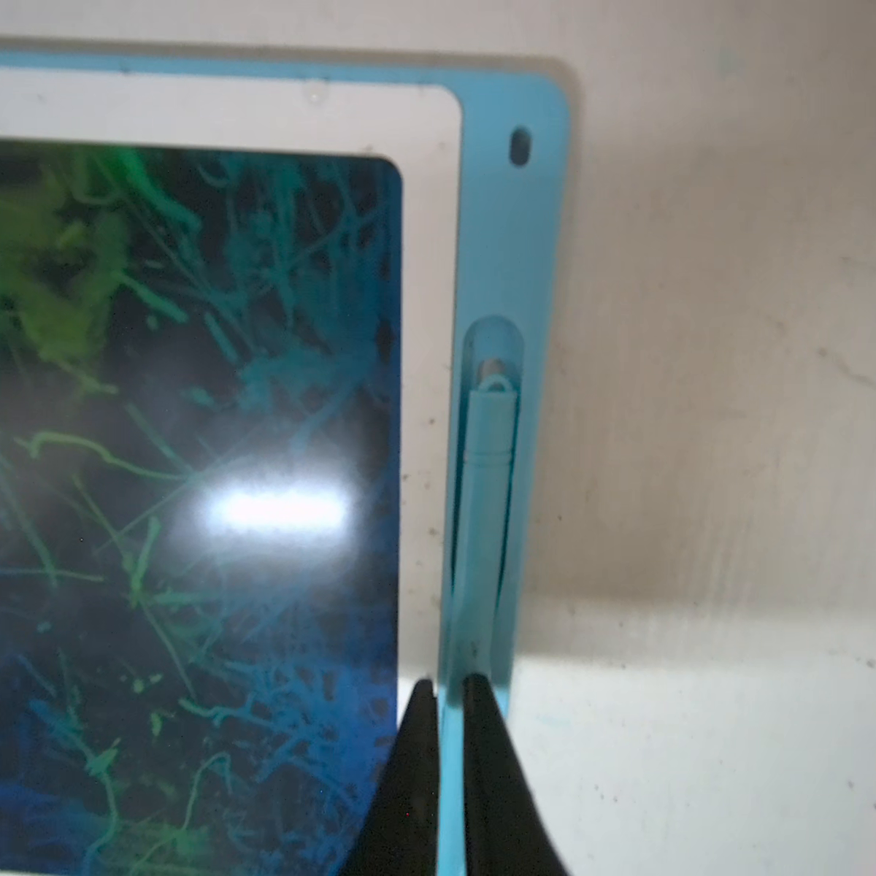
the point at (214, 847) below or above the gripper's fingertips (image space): Below.
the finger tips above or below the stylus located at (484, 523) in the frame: Below.
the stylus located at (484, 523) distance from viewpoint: 9.5 centimeters.
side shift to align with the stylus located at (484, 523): 0.9 centimeters right.
